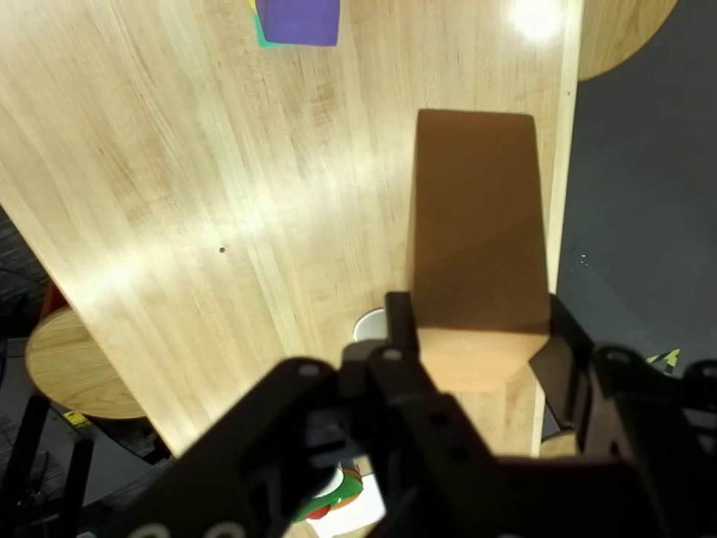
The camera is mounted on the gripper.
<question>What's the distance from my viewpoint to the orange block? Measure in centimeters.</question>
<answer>Roughly 16.4 centimetres from the viewpoint.</answer>
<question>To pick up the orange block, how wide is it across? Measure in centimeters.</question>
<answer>Around 4.0 centimetres across.</answer>
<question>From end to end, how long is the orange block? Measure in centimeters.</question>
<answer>Estimated 9.4 centimetres.</answer>
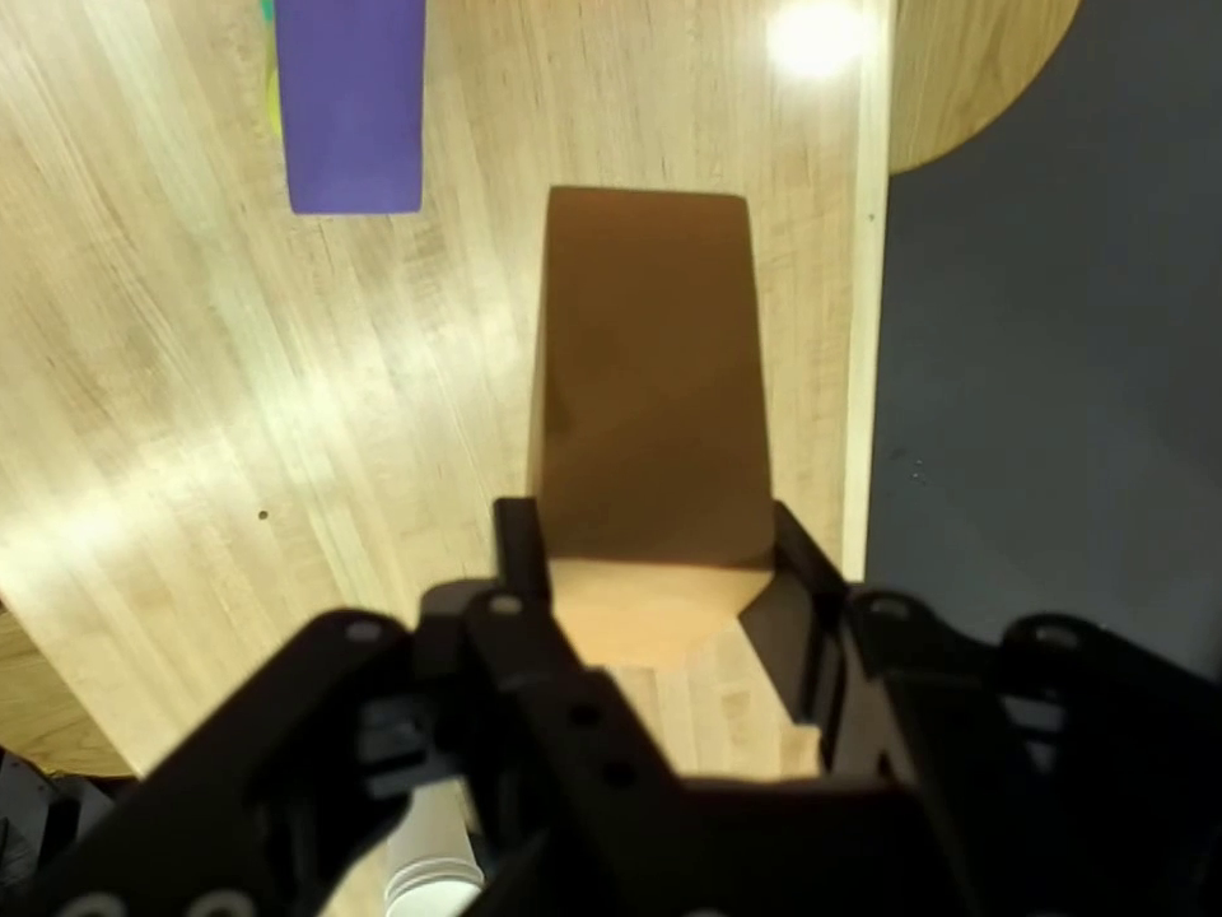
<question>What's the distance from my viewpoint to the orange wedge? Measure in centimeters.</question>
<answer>Roughly 16.3 centimetres from the viewpoint.</answer>
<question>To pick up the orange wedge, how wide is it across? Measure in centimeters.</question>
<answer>Around 4.0 centimetres across.</answer>
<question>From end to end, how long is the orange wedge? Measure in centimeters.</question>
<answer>Estimated 9.3 centimetres.</answer>
